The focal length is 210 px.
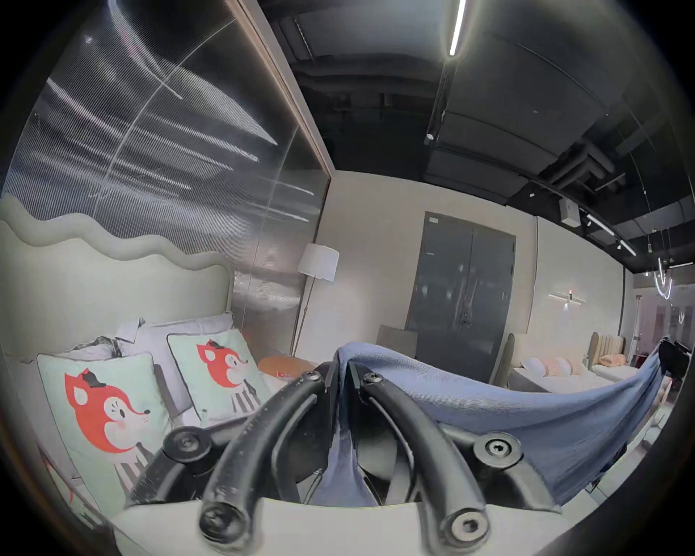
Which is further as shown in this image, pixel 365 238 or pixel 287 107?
pixel 365 238

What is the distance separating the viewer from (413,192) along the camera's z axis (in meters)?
2.597

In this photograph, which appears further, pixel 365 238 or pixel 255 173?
pixel 365 238

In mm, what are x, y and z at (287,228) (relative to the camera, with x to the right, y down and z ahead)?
(-598, -482, 1943)

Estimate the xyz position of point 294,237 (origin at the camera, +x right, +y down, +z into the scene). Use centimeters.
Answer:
(-57.5, -43.3, 213.0)

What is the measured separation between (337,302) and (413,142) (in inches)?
104.50

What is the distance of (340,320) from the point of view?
102.11 inches

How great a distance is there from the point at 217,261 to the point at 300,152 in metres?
1.419

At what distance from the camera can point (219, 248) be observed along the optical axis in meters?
1.103

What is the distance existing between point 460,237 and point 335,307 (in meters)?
1.908

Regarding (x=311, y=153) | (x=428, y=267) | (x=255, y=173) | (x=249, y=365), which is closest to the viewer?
(x=249, y=365)

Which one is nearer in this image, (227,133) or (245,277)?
(227,133)

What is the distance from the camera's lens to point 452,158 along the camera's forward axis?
1.927 metres

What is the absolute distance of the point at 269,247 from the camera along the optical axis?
1.694 metres

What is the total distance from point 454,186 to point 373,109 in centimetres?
165.0

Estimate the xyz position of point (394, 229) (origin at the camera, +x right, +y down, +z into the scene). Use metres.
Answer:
(0.613, -0.629, 2.601)

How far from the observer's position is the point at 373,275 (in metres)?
2.594

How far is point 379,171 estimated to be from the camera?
106.13 inches

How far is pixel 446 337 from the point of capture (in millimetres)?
2406

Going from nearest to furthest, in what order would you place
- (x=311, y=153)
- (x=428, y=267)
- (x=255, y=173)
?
1. (x=255, y=173)
2. (x=311, y=153)
3. (x=428, y=267)

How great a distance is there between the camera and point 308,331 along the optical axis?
8.622 feet

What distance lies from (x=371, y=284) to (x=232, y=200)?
1886 mm

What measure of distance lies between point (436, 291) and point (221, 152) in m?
2.594
